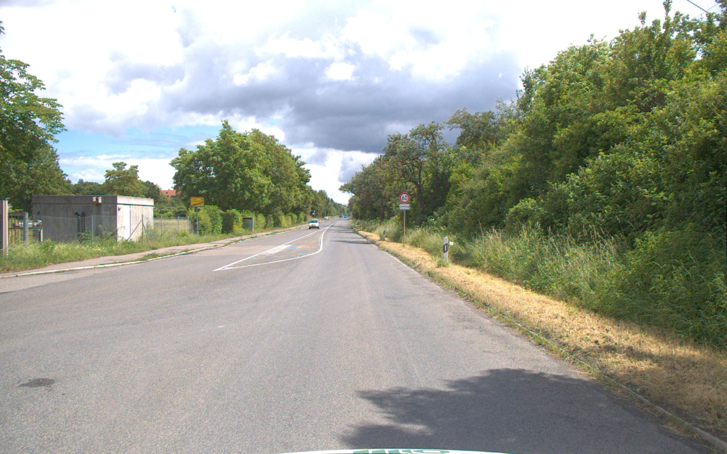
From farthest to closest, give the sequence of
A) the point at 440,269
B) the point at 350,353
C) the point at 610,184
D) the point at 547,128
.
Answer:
1. the point at 547,128
2. the point at 440,269
3. the point at 610,184
4. the point at 350,353

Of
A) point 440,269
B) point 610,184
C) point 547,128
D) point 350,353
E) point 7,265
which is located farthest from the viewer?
point 547,128

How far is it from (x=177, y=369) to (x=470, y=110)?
45.2 m

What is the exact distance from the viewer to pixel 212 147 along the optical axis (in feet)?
190

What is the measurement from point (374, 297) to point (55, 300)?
250 inches

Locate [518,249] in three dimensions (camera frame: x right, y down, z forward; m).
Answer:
(4.25, 0.71, 17.41)

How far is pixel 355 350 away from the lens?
24.2 feet

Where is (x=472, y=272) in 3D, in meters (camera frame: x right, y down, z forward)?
(2.94, 1.34, 17.45)

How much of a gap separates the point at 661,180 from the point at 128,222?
37.7 meters

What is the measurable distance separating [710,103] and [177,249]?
2614cm

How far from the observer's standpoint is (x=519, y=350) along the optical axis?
750cm

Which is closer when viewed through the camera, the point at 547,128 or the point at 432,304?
the point at 432,304

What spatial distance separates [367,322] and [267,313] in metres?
1.77

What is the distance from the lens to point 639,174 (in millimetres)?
13679

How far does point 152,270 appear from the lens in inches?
768

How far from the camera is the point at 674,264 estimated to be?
374 inches

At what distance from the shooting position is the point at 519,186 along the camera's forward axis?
24346mm

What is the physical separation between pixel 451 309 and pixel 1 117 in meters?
14.9

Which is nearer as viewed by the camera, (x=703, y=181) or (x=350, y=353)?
(x=350, y=353)

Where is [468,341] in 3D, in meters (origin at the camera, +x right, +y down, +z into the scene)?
(1.30, 1.48, 8.02)

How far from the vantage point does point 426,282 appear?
1578cm

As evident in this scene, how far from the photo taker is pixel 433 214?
1776 inches

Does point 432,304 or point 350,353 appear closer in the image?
point 350,353
